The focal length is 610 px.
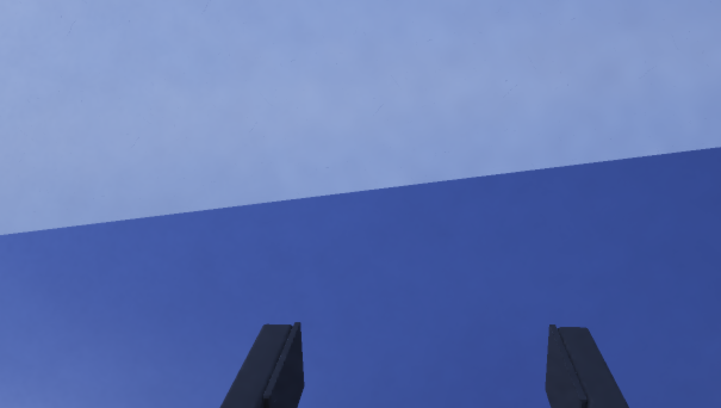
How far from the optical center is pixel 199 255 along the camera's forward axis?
0.42 metres

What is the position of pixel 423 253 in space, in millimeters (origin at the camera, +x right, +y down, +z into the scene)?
(40, 31, 380)

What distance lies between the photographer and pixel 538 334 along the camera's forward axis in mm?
319

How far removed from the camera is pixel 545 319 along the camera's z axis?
0.33 m

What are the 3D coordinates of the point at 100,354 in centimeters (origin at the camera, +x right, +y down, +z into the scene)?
(-15.4, 9.0, 37.7)

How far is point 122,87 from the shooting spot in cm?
57.3

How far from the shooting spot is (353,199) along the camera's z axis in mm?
433

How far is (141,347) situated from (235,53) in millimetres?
275

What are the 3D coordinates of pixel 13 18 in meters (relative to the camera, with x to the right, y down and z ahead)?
(-0.292, -0.157, 0.534)

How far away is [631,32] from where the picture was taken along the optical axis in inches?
19.71

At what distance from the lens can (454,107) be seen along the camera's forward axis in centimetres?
56.3

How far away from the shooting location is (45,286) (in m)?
0.43

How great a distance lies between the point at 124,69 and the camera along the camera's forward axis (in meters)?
0.56
